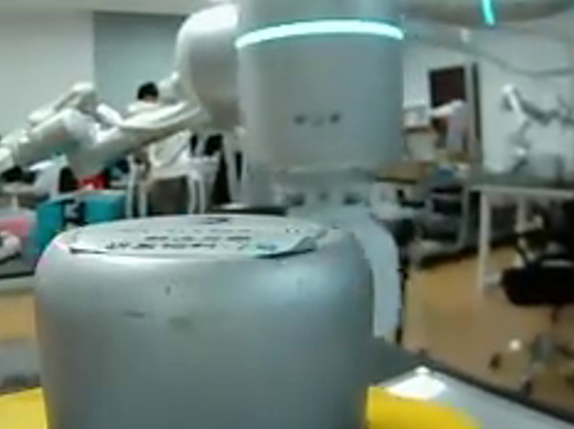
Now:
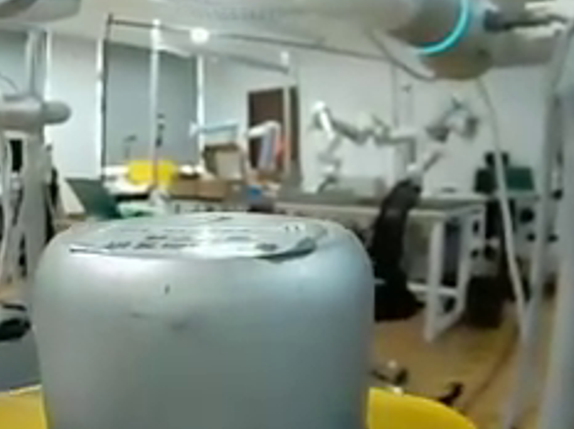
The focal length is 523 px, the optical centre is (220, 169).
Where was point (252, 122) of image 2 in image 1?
[435, 101]
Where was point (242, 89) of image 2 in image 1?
[424, 68]
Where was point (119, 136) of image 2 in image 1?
hidden
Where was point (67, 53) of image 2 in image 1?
hidden
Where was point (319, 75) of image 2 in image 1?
[500, 53]
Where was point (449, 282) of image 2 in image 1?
out of view
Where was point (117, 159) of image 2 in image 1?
hidden
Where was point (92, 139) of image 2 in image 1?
hidden
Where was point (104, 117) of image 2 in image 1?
hidden
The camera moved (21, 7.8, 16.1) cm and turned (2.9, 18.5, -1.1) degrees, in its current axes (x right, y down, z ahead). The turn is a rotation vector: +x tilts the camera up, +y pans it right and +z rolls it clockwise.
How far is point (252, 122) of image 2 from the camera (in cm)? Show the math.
In image 1: (435, 101)
Lens distortion: too large to triangulate
Depth ≈ 515.5 cm
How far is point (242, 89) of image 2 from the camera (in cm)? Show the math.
In image 1: (424, 68)
Lens distortion: too large to triangulate
Depth ≈ 518.0 cm
